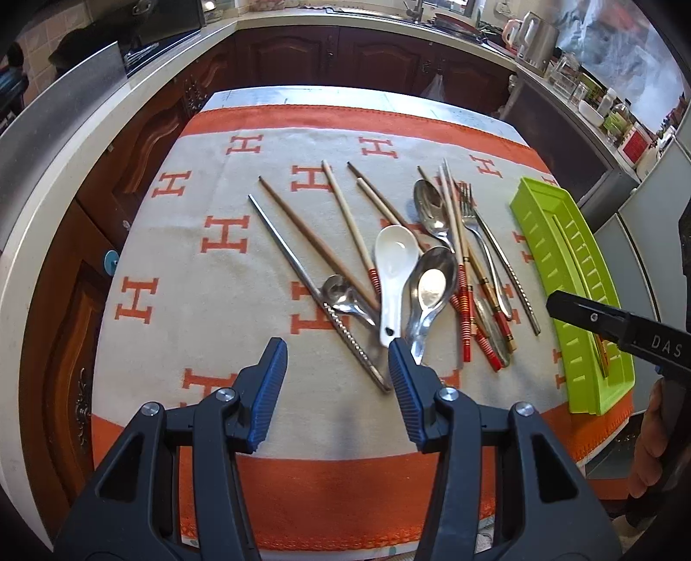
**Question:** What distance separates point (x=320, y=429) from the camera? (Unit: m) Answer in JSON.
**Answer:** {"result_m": 0.164}

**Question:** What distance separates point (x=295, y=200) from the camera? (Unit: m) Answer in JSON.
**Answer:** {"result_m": 0.261}

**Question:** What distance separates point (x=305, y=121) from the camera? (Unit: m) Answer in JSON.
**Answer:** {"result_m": 0.338}

